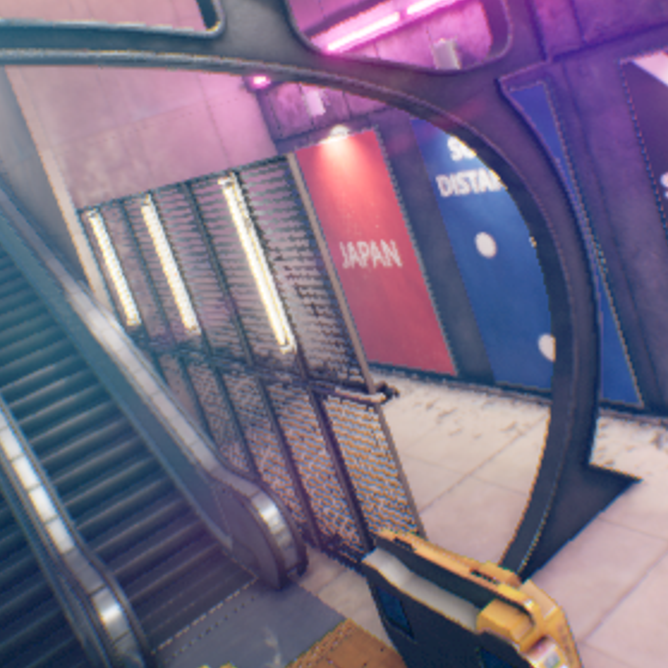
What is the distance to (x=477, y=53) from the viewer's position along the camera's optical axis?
31.3 ft

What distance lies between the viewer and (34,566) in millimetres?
10712

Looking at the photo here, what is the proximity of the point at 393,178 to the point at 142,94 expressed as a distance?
4915mm

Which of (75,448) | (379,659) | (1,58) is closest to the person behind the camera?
(1,58)

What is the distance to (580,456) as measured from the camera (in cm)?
865

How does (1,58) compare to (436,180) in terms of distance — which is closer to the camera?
(1,58)

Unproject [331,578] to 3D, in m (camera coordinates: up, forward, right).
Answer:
(-2.73, 9.50, -0.02)

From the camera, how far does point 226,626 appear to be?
937cm

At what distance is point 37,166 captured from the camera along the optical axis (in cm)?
1300

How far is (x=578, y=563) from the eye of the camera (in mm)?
8216

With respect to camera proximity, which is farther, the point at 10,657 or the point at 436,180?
the point at 436,180

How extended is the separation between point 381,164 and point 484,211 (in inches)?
86.2

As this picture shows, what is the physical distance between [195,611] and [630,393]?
6.02 metres

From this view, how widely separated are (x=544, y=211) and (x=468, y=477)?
12.9ft

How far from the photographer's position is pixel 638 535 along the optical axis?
27.2ft

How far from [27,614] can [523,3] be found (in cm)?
948

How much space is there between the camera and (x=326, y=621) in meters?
8.81

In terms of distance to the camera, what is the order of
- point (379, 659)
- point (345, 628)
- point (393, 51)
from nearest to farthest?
point (379, 659)
point (345, 628)
point (393, 51)

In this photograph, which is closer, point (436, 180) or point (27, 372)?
point (436, 180)

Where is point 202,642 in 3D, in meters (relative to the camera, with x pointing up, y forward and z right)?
(-3.33, 9.25, -1.46)

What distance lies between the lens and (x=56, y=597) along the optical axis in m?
10.5

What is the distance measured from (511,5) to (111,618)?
7659 mm

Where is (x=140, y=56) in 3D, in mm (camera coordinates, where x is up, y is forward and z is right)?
(2150, 5634, -1493)
